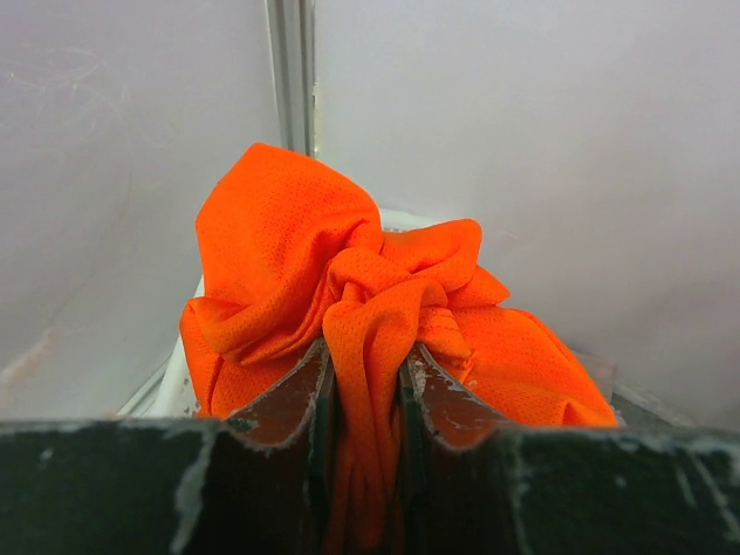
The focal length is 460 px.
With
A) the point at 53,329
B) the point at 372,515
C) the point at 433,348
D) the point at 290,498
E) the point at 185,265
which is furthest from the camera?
the point at 185,265

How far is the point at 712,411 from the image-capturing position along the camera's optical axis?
0.490 m

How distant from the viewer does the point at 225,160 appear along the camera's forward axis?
1.535 ft

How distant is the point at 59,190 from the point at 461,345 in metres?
0.327

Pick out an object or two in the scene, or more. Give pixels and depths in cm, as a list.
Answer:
- bunched orange t-shirt [347, 288]: 12.3 cm

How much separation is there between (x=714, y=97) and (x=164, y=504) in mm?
395

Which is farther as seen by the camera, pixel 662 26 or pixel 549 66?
pixel 549 66

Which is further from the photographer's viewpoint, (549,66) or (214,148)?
(214,148)

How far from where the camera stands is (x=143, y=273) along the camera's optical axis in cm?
44.8

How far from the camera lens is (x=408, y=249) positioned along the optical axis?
0.139 meters

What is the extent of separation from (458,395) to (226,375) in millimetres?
70

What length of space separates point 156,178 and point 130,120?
63 mm

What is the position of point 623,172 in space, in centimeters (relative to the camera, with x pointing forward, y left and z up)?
(37.5, -21.2, 8.8)

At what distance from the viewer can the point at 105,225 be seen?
37.8 cm

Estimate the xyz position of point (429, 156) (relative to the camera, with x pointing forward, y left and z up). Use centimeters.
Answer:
(48.2, -6.3, 12.8)

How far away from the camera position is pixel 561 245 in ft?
1.519

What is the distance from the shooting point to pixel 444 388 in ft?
0.302

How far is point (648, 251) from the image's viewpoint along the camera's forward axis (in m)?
0.413
